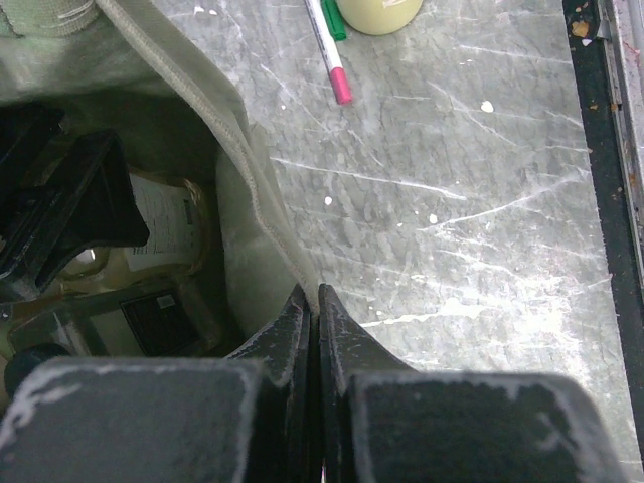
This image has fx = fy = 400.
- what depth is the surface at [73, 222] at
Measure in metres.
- 0.185m
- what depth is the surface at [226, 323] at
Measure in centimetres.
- 36.9cm
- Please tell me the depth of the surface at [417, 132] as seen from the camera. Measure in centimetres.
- 34.8cm
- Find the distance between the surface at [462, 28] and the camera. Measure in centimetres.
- 34.0cm
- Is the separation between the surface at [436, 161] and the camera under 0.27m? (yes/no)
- no
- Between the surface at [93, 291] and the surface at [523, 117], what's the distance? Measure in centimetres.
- 36.0cm
